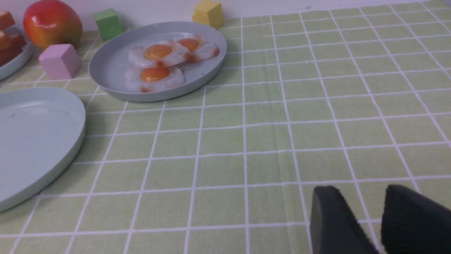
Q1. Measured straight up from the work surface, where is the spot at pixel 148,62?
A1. It's 0.020 m up.

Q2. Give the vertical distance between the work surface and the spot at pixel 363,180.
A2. Its height is 0.000 m.

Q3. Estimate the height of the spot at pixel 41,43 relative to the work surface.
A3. It's 0.029 m up.

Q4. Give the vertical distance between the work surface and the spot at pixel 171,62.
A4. Its height is 0.017 m.

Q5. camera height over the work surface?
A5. It's 0.234 m up.

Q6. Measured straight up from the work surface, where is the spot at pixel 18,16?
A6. It's 0.031 m up.

